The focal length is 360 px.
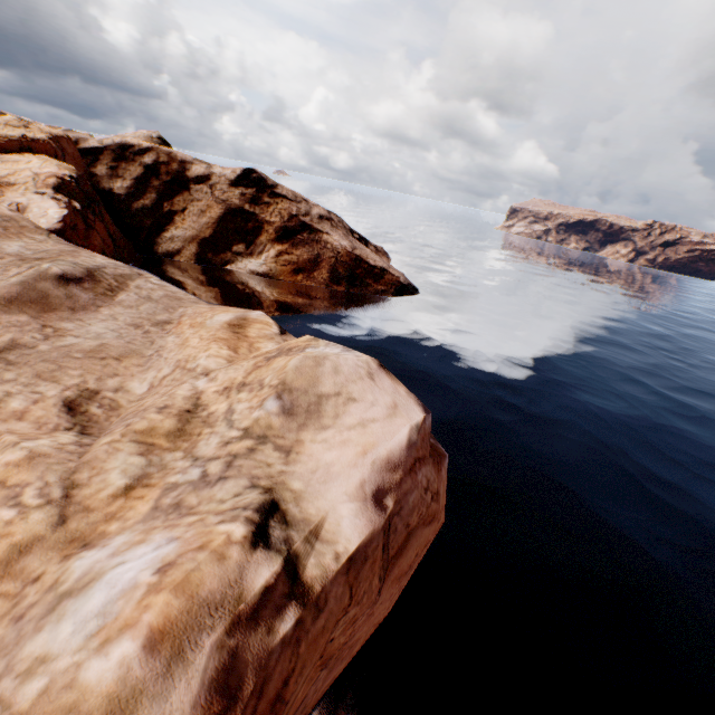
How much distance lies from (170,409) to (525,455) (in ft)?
57.2

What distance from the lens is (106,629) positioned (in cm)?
292

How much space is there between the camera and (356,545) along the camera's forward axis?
4.39 meters

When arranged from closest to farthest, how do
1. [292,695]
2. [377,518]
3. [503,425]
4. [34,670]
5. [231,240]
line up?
[34,670] < [292,695] < [377,518] < [503,425] < [231,240]

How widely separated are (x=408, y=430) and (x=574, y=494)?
14818 millimetres

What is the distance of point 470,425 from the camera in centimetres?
1983

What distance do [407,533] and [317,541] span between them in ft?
6.40

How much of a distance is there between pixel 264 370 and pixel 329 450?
2.44m

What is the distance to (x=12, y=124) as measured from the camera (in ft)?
91.6

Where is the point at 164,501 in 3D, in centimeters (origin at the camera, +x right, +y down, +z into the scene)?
(-242, 180, 449)

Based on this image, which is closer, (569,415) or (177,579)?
(177,579)

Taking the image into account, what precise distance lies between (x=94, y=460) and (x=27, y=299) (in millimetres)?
5354

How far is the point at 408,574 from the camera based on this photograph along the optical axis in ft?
20.2

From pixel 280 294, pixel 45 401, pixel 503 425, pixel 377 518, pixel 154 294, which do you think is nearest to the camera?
pixel 377 518

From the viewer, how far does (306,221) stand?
124 feet

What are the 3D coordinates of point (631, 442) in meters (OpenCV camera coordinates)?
(16.30, 5.08, 21.25)

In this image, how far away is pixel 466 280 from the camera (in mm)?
52969

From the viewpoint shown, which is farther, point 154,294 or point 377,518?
point 154,294

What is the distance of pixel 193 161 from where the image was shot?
36.7m

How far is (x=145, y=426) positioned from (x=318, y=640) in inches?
161

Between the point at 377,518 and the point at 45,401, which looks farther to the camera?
the point at 45,401

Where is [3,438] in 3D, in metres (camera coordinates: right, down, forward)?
(-5.39, 1.24, 5.45)

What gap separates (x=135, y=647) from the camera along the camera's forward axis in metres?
2.76
